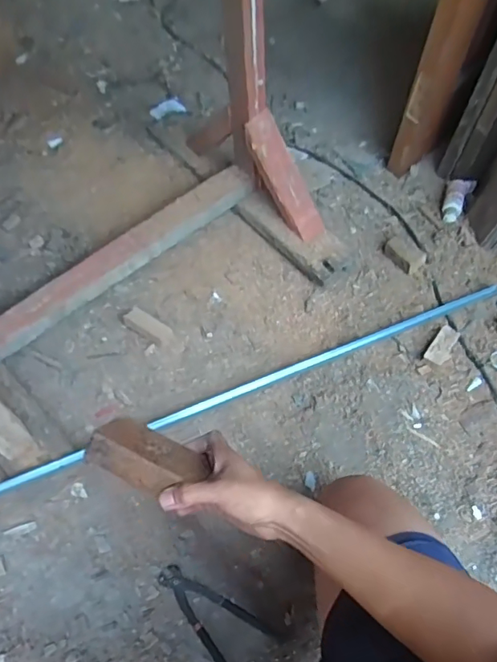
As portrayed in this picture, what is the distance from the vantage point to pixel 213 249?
1131mm

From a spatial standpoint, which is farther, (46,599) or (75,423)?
(75,423)

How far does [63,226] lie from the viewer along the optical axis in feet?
3.825

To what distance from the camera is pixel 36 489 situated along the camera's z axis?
0.867m

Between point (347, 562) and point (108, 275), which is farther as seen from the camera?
point (108, 275)

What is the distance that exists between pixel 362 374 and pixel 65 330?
1.899 ft

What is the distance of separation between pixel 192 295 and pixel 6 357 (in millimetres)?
366

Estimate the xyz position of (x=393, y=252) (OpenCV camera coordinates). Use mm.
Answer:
(308, -154, 1092)

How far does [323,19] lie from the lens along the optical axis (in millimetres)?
1556

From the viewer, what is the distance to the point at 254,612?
0.752 metres

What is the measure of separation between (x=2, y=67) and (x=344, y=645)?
148.2 centimetres

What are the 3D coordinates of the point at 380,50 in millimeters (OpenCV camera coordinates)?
(355, -718, 1468)

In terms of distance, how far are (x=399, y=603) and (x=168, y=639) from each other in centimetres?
46.6

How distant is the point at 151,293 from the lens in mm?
1071

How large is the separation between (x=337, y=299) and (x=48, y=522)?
67.8 cm

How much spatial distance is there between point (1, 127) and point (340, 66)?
0.851m

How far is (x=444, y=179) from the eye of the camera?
125.5 centimetres

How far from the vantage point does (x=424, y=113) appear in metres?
1.139

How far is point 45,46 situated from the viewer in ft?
4.774

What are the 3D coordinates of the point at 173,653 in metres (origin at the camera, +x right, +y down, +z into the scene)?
(-0.117, 0.500, 0.728)

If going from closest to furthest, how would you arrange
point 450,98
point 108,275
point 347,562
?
point 347,562 < point 108,275 < point 450,98

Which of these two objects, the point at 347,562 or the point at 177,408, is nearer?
the point at 347,562

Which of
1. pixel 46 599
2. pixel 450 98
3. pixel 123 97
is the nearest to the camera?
pixel 46 599
